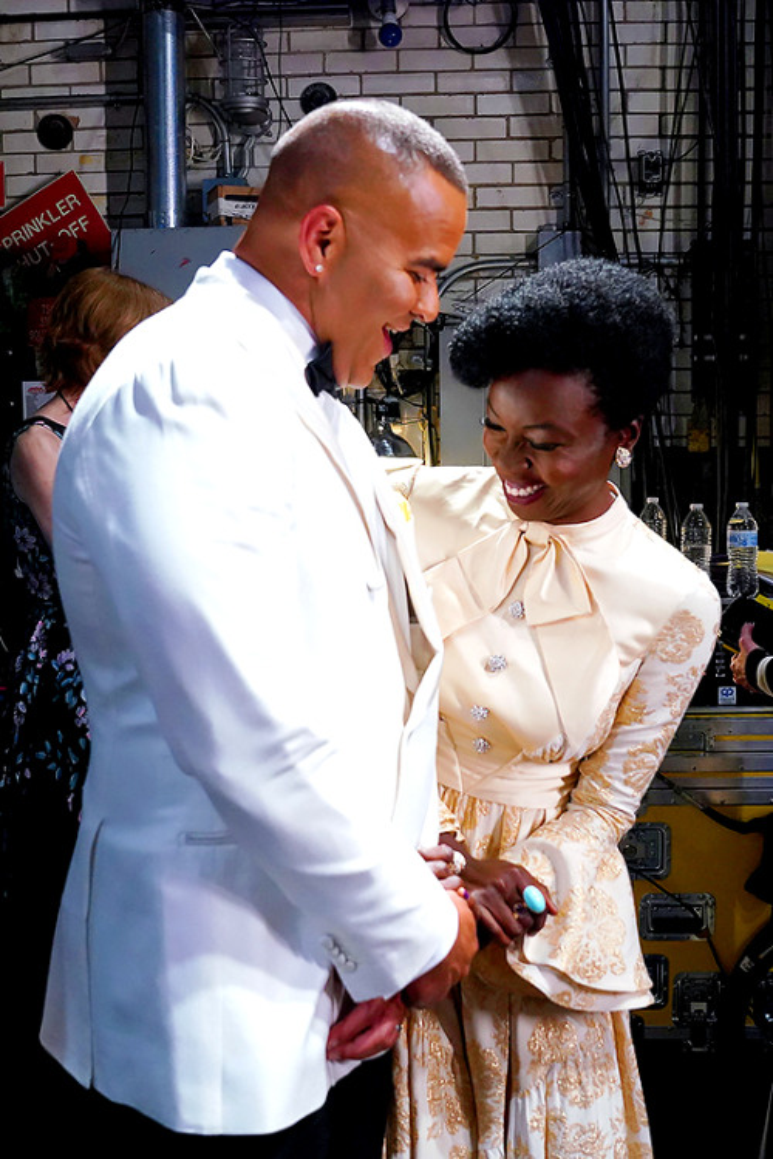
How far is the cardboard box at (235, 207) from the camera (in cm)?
469.5
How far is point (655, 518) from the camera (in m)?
4.38
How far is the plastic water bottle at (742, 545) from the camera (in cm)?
323.0
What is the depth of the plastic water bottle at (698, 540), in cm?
420.7
